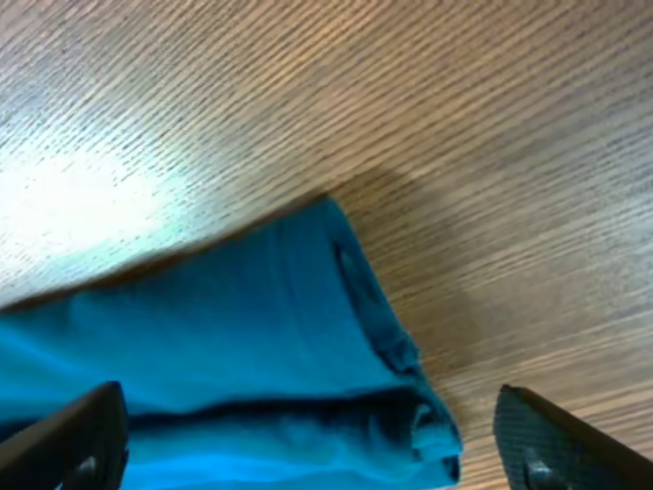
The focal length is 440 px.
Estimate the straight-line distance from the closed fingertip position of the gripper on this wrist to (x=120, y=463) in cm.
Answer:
4.3

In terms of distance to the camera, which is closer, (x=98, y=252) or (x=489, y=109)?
(x=489, y=109)

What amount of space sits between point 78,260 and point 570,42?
0.20 metres

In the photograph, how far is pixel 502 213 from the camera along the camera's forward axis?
0.15m

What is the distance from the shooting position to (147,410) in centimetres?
21.9

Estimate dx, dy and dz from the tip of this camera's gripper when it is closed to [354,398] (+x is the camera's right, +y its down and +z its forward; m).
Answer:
(0.014, 0.033, 0.099)

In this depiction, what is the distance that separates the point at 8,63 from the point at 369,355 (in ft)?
0.58

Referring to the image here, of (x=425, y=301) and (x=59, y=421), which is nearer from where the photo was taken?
(x=59, y=421)

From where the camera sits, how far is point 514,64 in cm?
13.4

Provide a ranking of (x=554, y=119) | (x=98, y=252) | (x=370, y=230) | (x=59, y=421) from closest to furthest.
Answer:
(x=59, y=421) < (x=554, y=119) < (x=370, y=230) < (x=98, y=252)

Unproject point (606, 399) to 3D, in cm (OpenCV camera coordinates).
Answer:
(11.5, 6.3, 18.1)

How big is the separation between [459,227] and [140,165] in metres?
0.12

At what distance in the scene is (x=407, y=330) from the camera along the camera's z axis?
181 mm

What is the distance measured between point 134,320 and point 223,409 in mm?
60

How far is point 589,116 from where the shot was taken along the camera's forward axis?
0.14 m

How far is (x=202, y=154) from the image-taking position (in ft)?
0.53

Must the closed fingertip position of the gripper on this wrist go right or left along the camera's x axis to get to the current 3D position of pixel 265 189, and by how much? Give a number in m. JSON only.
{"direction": "left", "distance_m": 0.021}

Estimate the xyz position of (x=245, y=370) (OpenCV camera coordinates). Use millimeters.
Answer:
(-36, 56, 195)

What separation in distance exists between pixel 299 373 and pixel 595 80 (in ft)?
0.50

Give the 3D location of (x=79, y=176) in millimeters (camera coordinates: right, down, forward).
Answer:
(-99, -28, 175)

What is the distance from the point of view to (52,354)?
0.684 feet

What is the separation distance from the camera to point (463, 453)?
207 millimetres

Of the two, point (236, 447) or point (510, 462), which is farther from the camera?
point (236, 447)

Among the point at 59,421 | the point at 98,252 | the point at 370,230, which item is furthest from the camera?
the point at 98,252

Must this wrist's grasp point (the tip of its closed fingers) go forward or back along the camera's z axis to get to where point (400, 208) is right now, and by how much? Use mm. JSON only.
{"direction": "forward", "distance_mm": 65}

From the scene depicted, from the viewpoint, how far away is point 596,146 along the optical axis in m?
0.14

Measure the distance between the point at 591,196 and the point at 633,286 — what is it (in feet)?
0.13
